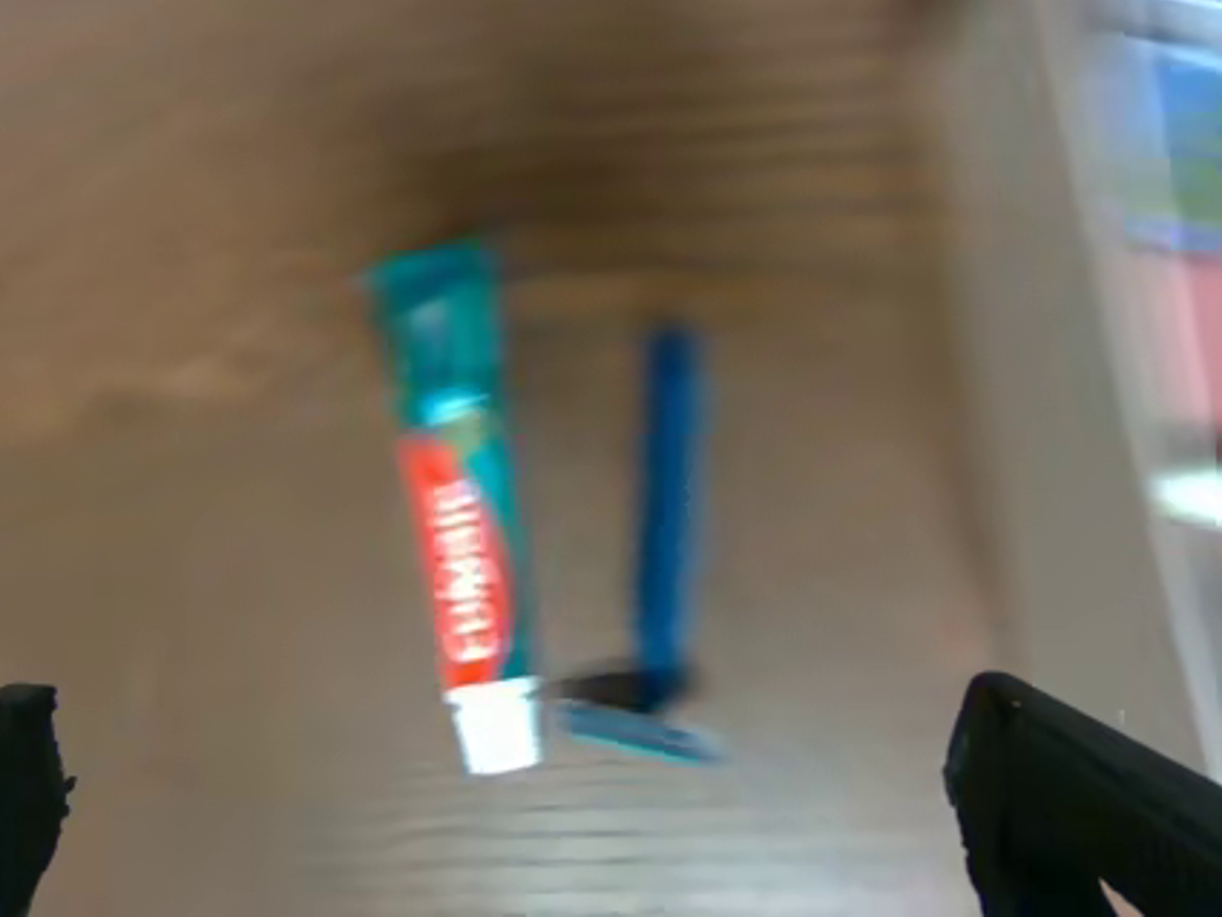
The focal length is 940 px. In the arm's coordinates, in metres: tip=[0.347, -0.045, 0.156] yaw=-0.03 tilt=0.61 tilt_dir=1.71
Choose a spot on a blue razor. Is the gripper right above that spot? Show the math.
Blue razor: at (668, 530)
Going straight down, the gripper lands at: (555, 611)
Error right in the picture ≈ 0.031 m
Error up in the picture ≈ 0.023 m
Picture right, in the arm's axes = (cos(yaw), sin(yaw)) = (cos(-0.03), sin(-0.03)) = (1.000, -0.030)
Picture up, in the arm's axes = (-sin(yaw), cos(yaw)) = (0.030, 1.000)
Move = error right * picture right + error up * picture up = 0.031 * (1.000, -0.030) + 0.023 * (0.030, 1.000) = (0.032, 0.022) m
New position = tip + move = (0.347, -0.045) + (0.032, 0.022) = (0.379, -0.023) m
Distance to move = sqrt(0.032^2 + 0.022^2) = 0.039 m
Lined up (within 0.02 m)? 0.039 >= 0.02, so no
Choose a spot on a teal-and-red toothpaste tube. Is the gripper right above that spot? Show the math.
Teal-and-red toothpaste tube: at (458, 521)
Going straight down, the gripper lands at: (555, 611)
Error right in the picture ≈ -0.025 m
Error up in the picture ≈ 0.024 m
Picture right, in the arm's axes = (cos(yaw), sin(yaw)) = (cos(-0.03), sin(-0.03)) = (1.000, -0.030)
Picture up, in the arm's axes = (-sin(yaw), cos(yaw)) = (0.030, 1.000)
Move = error right * picture right + error up * picture up = -0.025 * (1.000, -0.030) + 0.024 * (0.030, 1.000) = (-0.024, 0.025) m
New position = tip + move = (0.347, -0.045) + (-0.024, 0.025) = (0.323, -0.020) m
Distance to move = sqrt((-0.024)^2 + 0.025^2) = 0.035 m
Lined up (within 0.02 m)? 0.035 >= 0.02, so no
